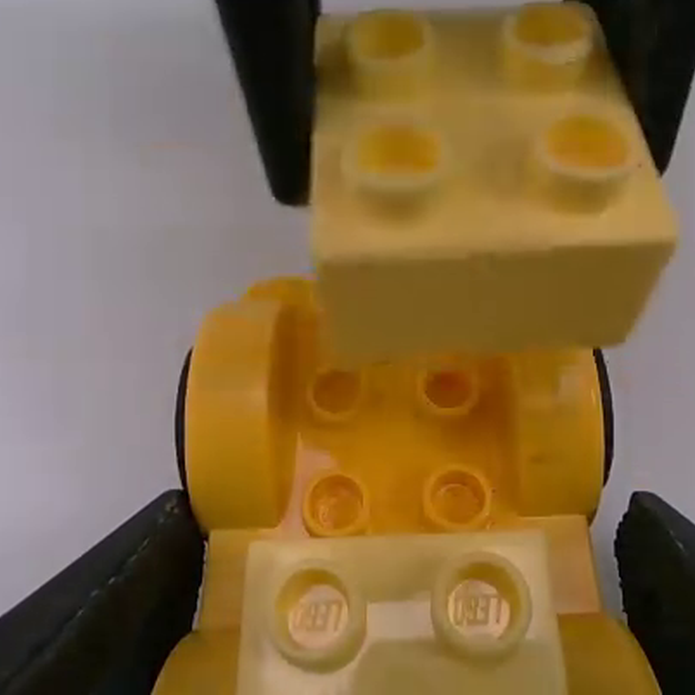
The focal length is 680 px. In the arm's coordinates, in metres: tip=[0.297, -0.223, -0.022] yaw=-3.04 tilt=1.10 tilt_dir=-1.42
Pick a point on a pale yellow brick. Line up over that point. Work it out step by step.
Pale yellow brick: pixel (403, 609)
Going straight down, the gripper lands at: (403, 531)
Error right in the image ≈ 0.002 m
Error up in the image ≈ -0.014 m
Image right, in the arm's axes = (cos(yaw), sin(yaw)) = (cos(-3.04), sin(-3.04)) = (-0.995, -0.101)
Image up, in the arm's axes = (-sin(yaw), cos(yaw)) = (0.101, -0.995)
Move = error right · image right + error up · image up = 0.002 · (-0.995, -0.101) + (-0.014) · (0.101, -0.995) = (-0.003, 0.014) m
Target = tip + move = (0.297, -0.223) + (-0.003, 0.014) = (0.294, -0.209) m
Length of the move = √((-0.003)² + 0.014²) = 0.014 m
Lined up to begin with (within 0.02 m)? 0.014 < 0.02, so yes
